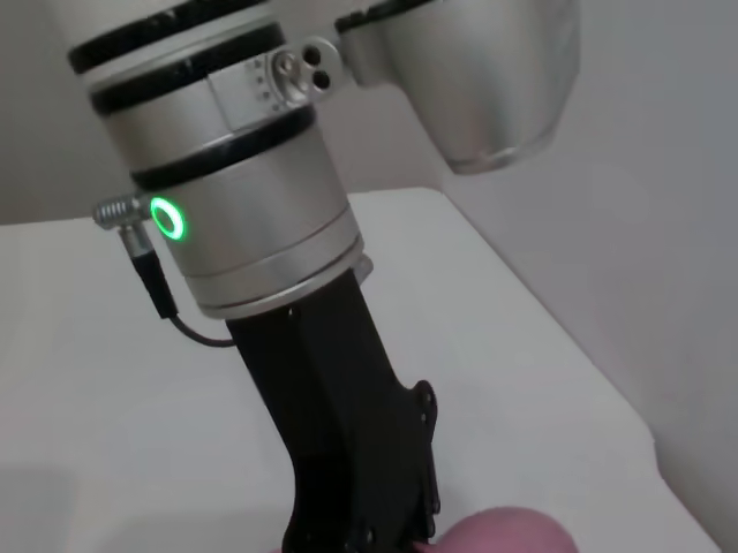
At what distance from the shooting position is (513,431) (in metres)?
0.55

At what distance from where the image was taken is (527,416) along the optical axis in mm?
559

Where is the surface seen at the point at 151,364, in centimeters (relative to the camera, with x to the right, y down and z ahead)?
(-18.0, 6.9, 56.0)

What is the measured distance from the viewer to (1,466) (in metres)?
0.47

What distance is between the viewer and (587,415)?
567 millimetres

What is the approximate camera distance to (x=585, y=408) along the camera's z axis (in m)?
0.57

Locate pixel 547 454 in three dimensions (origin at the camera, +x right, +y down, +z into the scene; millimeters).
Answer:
(130, 135, 535)

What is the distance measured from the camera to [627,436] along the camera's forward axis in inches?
21.91

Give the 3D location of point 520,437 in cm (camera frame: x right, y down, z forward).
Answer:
(11.1, 12.4, 54.4)

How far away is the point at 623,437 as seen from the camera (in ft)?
1.82

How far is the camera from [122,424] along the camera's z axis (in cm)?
50.8

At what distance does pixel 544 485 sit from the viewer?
51.3 cm
